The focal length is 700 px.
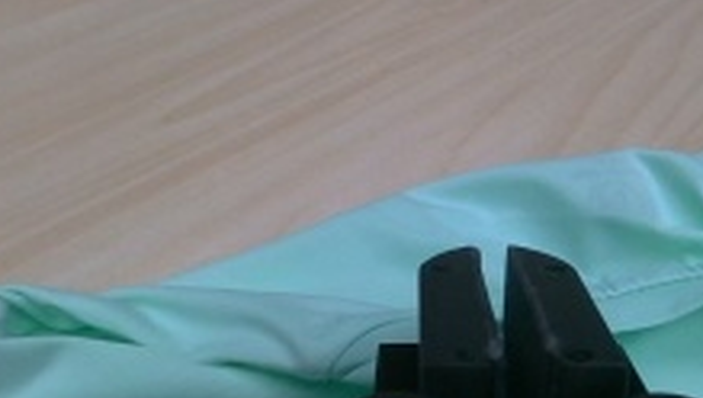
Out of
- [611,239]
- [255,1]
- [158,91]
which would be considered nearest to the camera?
[611,239]

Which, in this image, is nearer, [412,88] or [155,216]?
[155,216]

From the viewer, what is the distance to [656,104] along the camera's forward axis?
0.679 ft

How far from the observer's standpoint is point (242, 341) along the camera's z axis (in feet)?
0.439

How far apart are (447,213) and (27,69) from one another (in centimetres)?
12.5

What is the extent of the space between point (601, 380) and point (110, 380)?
85 mm

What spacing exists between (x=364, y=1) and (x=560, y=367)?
0.183 m

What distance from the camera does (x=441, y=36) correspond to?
22.5 cm

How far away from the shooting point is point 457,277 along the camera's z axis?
9.8cm

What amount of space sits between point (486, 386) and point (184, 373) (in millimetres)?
69

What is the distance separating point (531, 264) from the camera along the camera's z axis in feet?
0.333

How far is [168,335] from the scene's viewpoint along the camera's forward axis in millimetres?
138

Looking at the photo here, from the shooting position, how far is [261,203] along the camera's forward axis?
0.580ft

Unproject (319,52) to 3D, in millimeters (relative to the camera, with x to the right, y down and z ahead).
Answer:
(-9, -44, 217)

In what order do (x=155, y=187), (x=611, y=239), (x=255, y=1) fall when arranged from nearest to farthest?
(x=611, y=239) → (x=155, y=187) → (x=255, y=1)

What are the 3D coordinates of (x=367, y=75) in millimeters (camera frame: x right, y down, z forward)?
(5, -36, 211)

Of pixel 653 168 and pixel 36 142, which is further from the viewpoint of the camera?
pixel 36 142

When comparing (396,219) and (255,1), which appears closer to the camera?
(396,219)

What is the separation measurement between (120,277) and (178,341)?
0.106 feet

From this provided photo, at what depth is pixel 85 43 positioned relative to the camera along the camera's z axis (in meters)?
0.217

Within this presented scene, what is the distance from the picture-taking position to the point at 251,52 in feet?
0.708

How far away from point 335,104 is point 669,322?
10.7cm

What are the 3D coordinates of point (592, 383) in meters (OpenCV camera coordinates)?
(0.026, 0.020, 0.073)
